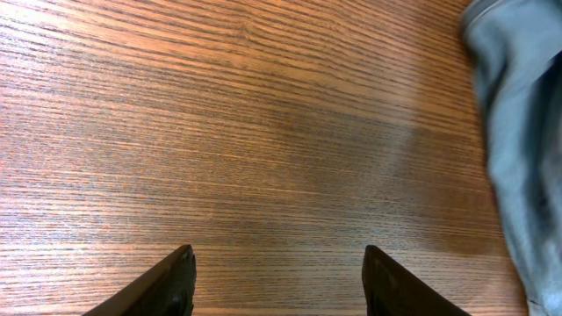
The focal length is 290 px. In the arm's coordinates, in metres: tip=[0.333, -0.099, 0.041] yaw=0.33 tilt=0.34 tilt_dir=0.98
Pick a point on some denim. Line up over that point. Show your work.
Denim: at (512, 27)
Where the gripper would land: (251, 199)
Offset right in the image: about 0.145 m
Offset up in the image: about 0.090 m
Image right, in the arm's axes = (cos(yaw), sin(yaw)) = (cos(0.33), sin(0.33)) = (0.946, 0.324)
Image up, in the arm's axes = (-sin(yaw), cos(yaw)) = (-0.324, 0.946)
Move = offset right * image right + offset up * image up = 0.145 * (0.946, 0.324) + 0.090 * (-0.324, 0.946) = (0.108, 0.132) m
Goal = tip + move = (0.333, -0.099) + (0.108, 0.132) = (0.441, 0.033) m
Distance to move = sqrt(0.108^2 + 0.132^2) = 0.171 m
Lined up before moving (within 0.02 m)? 0.171 >= 0.02, so no
